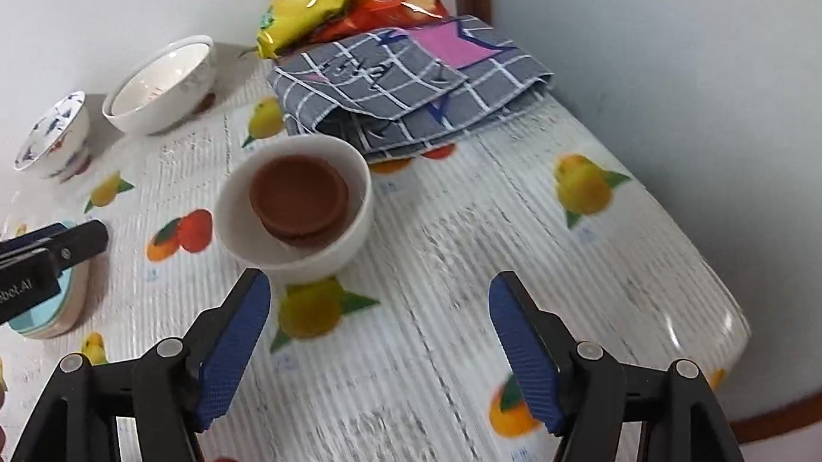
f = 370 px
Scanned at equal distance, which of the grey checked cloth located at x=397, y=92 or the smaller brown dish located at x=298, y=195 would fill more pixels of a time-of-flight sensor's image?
the grey checked cloth
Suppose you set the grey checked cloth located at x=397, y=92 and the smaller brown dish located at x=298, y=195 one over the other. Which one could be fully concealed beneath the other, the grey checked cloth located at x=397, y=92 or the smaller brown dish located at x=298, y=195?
the smaller brown dish
